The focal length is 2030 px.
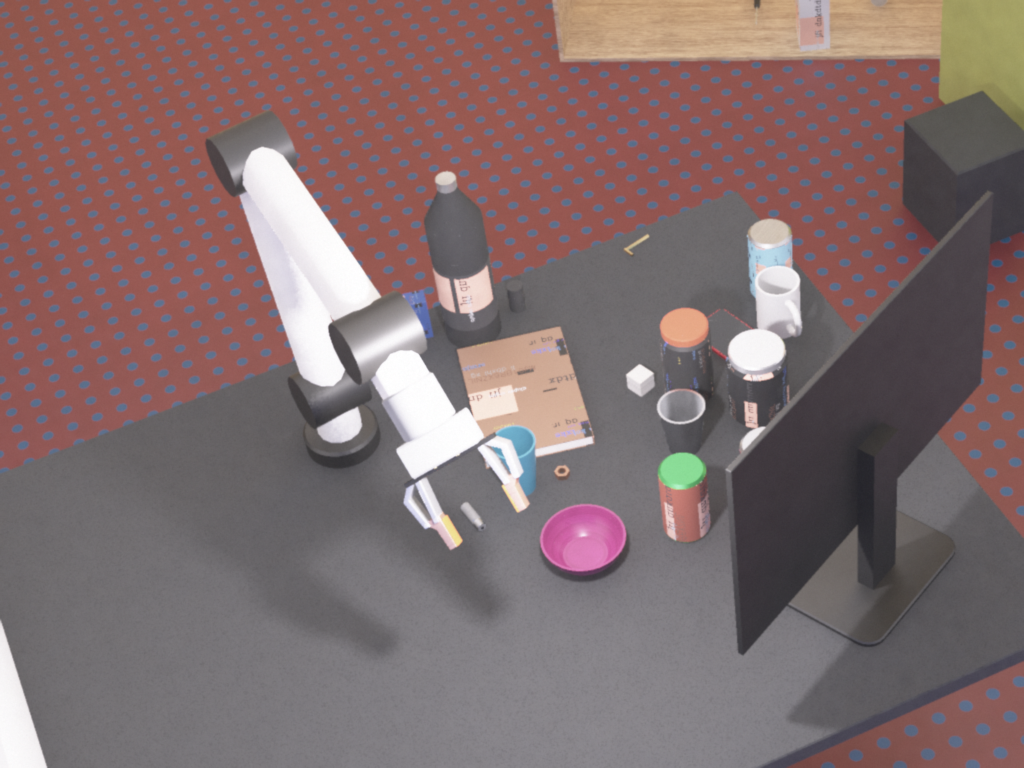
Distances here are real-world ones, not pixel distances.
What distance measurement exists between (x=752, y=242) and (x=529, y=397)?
1.355ft

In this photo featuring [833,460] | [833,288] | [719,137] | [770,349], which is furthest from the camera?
[719,137]

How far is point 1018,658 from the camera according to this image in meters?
2.659

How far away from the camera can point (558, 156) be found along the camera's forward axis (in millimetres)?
4522

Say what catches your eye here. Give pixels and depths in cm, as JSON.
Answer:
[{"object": "monitor", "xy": [861, 457], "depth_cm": 255.9}, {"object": "jar", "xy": [687, 352], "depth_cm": 292.8}]

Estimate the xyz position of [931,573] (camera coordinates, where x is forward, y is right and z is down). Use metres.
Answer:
(2.740, 0.566, 0.256)

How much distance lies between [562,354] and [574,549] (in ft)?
1.226

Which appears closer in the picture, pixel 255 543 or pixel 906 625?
pixel 906 625

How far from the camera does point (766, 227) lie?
3091 millimetres

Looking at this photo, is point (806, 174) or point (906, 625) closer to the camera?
point (906, 625)

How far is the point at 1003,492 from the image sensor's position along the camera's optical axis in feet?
12.159

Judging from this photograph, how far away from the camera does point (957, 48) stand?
14.206 feet

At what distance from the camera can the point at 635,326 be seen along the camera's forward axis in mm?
3151

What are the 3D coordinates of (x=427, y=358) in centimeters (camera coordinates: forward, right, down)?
(315.7, -13.1, -4.0)

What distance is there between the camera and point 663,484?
2.767m

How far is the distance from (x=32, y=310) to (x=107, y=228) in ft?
0.920

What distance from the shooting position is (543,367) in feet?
10.127

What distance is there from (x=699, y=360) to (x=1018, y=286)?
1.355 m
